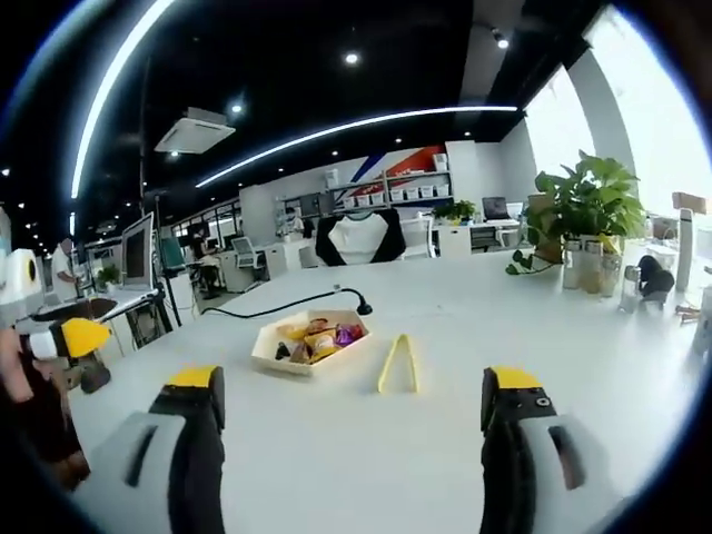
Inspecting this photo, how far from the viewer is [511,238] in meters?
2.291

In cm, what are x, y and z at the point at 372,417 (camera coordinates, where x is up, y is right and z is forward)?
(-16.7, 2.1, 21.7)

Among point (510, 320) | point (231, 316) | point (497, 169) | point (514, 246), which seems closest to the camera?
point (510, 320)

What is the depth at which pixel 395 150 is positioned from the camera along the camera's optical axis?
4.681 m

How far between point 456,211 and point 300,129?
2.927 meters

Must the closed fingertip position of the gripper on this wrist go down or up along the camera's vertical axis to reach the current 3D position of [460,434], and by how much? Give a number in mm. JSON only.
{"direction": "down", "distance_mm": 109}

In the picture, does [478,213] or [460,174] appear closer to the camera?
[478,213]

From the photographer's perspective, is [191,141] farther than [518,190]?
No

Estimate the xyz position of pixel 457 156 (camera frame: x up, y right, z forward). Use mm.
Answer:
(2253, 2156, 4116)

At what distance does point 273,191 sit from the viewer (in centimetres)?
548.4

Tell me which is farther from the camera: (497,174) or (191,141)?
(497,174)

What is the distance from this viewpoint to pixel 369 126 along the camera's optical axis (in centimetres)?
398.3

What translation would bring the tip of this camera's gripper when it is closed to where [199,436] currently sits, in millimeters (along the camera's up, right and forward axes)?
(-1, -62, -79)

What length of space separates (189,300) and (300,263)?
220.9cm

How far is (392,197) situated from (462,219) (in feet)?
7.144

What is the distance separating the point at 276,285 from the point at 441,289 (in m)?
0.652

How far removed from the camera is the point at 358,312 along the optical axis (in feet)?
1.692

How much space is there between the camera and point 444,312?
456 mm

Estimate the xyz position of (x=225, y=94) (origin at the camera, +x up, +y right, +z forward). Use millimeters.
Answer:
(2172, -1622, 2033)

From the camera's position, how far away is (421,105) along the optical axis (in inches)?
120.86

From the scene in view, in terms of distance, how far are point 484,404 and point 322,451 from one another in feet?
0.588

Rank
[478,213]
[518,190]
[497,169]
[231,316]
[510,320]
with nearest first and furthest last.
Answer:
[510,320] → [231,316] → [478,213] → [518,190] → [497,169]

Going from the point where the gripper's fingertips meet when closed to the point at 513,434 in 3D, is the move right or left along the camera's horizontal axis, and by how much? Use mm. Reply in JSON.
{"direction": "right", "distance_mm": 39}

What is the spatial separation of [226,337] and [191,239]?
187.21 inches

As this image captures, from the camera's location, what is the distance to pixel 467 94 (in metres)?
2.505

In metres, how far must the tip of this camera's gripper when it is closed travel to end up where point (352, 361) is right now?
0.234

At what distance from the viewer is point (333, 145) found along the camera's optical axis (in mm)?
4629
